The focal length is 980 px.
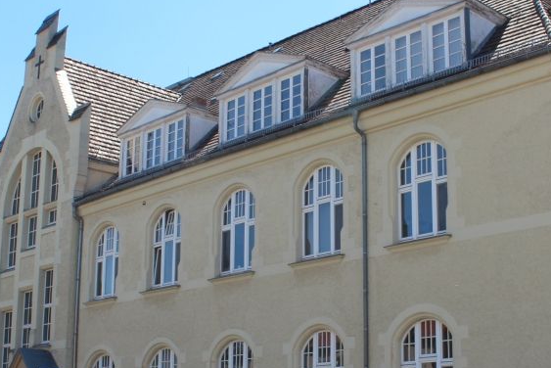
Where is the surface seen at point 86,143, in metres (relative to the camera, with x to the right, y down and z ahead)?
(-5.88, -1.26, 30.55)

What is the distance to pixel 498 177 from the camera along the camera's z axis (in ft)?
62.2

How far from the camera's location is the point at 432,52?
21089 millimetres

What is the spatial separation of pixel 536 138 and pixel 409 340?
4.84 metres

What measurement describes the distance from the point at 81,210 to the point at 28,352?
4.60 m

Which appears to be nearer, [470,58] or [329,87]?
[470,58]

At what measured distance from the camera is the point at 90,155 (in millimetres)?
30580

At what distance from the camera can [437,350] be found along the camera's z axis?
19288mm

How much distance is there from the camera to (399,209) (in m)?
20.8

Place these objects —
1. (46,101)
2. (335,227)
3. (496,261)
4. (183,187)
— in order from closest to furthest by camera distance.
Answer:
(496,261) < (335,227) < (183,187) < (46,101)

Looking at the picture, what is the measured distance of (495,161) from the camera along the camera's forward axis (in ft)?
62.6

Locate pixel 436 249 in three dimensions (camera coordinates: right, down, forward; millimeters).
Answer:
(3256, 1313, 19605)

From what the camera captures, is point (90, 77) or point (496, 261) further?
point (90, 77)

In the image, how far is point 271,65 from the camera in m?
25.1

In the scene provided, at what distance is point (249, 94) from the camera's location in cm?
2565

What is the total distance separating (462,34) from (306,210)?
18.1 ft

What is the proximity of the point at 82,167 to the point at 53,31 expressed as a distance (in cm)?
622

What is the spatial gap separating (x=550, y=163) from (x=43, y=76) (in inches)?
811

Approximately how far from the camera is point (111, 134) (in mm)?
31806

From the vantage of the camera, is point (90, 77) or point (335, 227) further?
point (90, 77)

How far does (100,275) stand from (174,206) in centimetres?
411

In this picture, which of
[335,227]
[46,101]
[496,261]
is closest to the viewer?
[496,261]

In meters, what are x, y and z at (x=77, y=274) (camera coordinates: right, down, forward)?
(-6.04, 2.77, 29.75)
